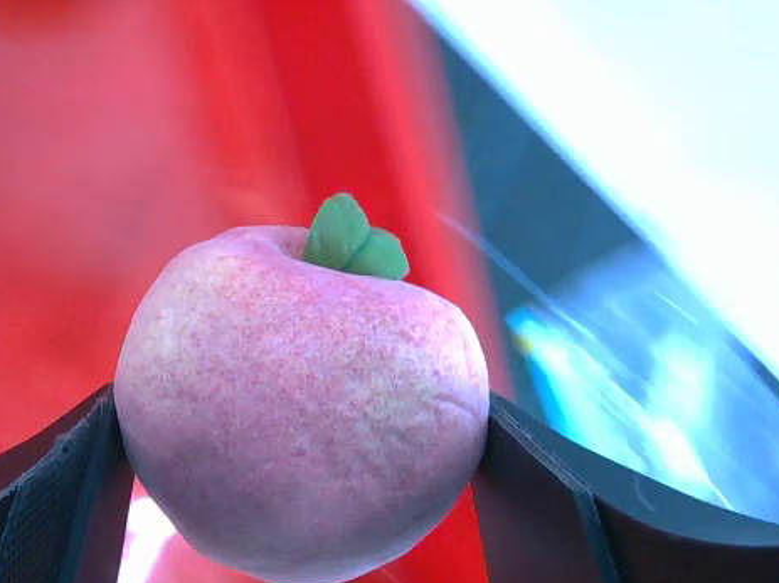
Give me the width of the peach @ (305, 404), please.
about 66 millimeters

